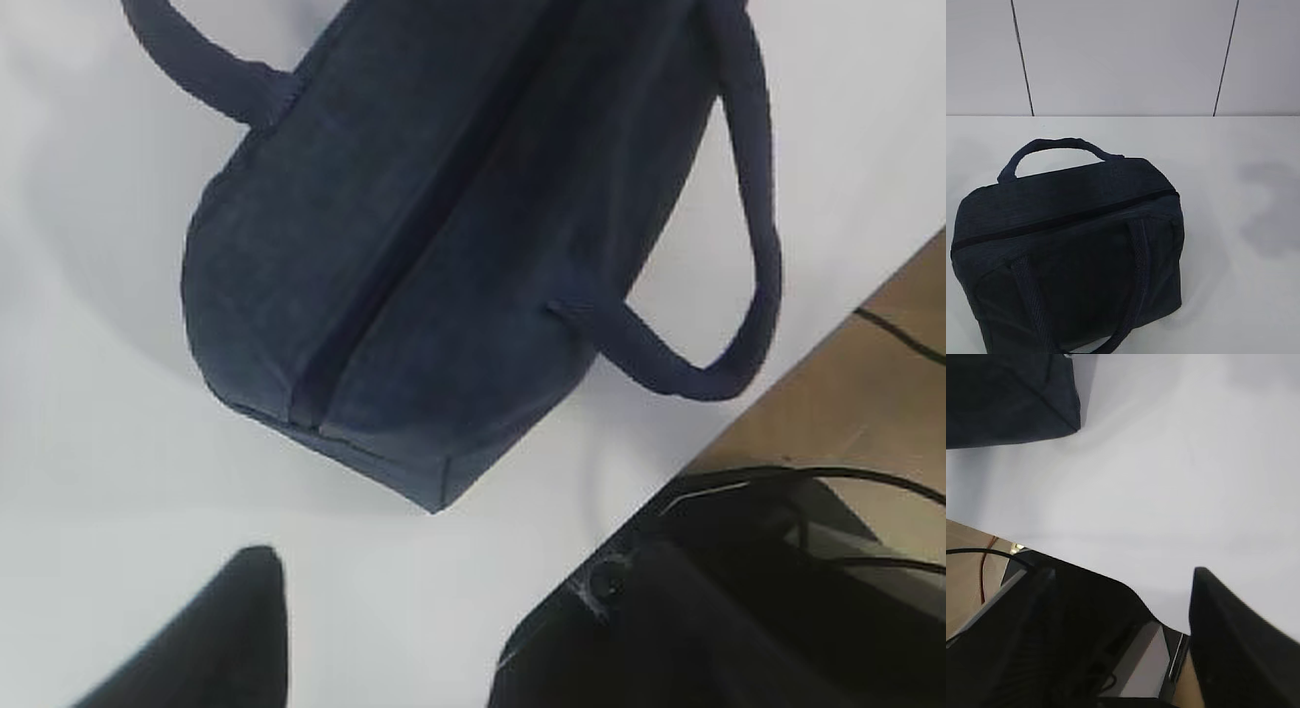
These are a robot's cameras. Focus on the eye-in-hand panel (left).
> Next: point [61, 337] or point [718, 15], which is closer to the camera? Answer in a sentence.
I'd say point [718, 15].
> For the log: distance between point [718, 15] and the bag @ [457, 197]? Answer in a sentence.
The distance is about 9.9 centimetres.
> Is it the case that point [515, 5] lies farther from the camera than point [90, 11]?
no
> How far away from the viewer does point [296, 393] sit? Tell me briefly.
Looks like 28.2 centimetres.
> Kindly provide the distance between point [14, 66] and point [533, 516]. Tell me briefly.
roughly 33.3 centimetres
> In this photo, does the bag @ [457, 197] lie less than 40 centimetres from the point the shot was taken from?
yes
> Camera distance of point [533, 516]? Tell me briefly.
43.9 centimetres or so.
